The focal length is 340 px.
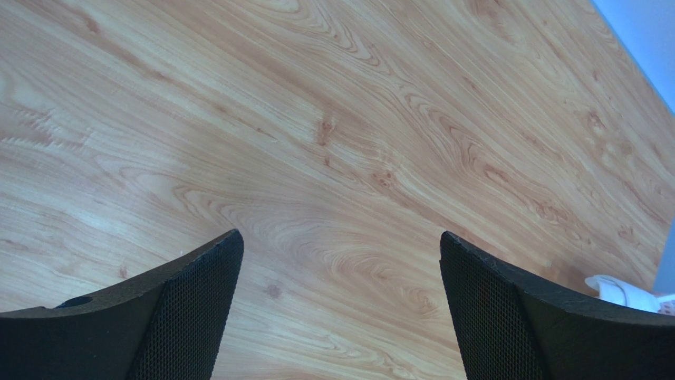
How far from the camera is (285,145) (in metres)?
0.337

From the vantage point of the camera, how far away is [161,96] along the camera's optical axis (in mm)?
286

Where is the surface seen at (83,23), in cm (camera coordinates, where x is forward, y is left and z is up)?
(26.0, 19.9, 13.0)

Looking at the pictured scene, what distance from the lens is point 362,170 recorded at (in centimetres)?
37.7

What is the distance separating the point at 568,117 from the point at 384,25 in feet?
1.172

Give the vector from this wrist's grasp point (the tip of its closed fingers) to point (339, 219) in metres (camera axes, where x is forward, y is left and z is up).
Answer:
(0.219, 0.002, -0.009)

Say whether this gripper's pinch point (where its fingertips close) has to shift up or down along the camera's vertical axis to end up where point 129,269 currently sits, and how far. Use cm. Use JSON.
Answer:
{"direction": "down", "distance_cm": 4.5}

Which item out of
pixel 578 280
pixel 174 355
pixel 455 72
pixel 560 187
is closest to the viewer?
pixel 174 355

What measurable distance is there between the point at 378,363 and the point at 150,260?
0.276 meters

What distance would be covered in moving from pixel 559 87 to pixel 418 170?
29.8cm

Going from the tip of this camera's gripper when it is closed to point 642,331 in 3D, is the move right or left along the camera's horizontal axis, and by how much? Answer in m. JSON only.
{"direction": "right", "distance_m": 0.044}

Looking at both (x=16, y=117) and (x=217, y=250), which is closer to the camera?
(x=217, y=250)

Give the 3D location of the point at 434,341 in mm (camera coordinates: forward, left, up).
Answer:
(440, -119, -192)

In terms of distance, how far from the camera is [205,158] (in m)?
0.305

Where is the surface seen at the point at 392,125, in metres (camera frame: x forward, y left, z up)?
(0.391, -0.057, 0.077)

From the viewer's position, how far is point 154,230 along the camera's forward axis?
0.291 metres

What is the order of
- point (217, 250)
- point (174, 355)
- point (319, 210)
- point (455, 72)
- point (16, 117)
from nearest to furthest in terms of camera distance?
point (174, 355), point (217, 250), point (16, 117), point (319, 210), point (455, 72)

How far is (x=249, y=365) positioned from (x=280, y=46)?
0.312 meters

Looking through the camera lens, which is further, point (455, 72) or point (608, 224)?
point (608, 224)

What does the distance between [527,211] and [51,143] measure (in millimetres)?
557

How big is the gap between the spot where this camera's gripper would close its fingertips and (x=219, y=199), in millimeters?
198

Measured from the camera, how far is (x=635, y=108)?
24.61 inches

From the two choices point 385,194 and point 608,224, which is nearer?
point 385,194

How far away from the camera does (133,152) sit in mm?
280

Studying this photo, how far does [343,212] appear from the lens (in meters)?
0.370

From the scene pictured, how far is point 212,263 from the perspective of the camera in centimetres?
11.3

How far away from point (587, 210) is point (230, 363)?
0.595 m
